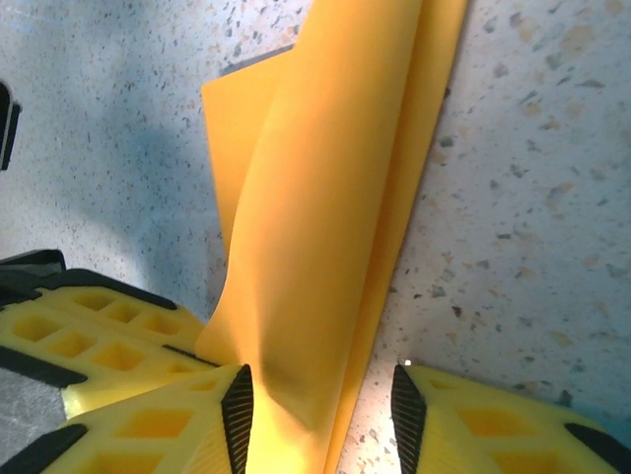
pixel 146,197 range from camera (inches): 6.9
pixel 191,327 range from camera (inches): 4.7
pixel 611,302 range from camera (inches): 2.5
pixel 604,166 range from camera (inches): 2.4
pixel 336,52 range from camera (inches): 3.0
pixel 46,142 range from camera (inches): 10.7
